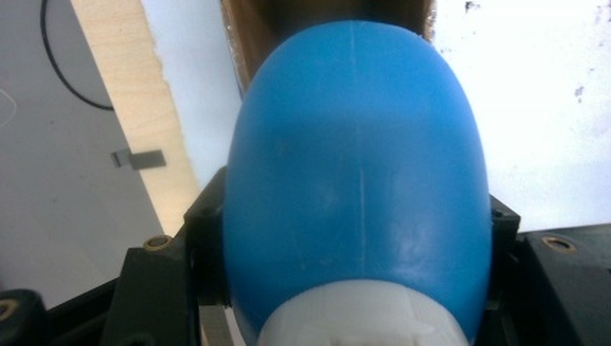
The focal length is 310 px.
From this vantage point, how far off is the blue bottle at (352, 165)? It's 6.5 centimeters away.
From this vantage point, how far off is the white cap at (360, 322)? It's 5.3 centimeters away.
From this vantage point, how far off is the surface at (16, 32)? It's 95.0 centimeters away.
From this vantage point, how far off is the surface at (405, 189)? It's 6.4 centimeters away.
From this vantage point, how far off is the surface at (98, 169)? It's 113.0 centimeters away.
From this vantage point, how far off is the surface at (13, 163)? It's 113.7 centimeters away.
